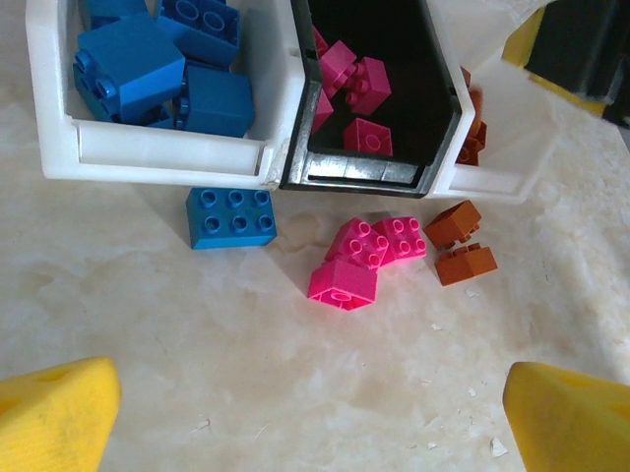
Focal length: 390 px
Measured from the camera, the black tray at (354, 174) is 10.1 inches away.
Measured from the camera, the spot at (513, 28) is 13.7 inches away.
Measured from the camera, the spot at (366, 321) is 10.5 inches away.
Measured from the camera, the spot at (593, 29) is 7.9 inches away.
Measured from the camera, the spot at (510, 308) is 13.3 inches away.
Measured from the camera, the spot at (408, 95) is 11.6 inches away.
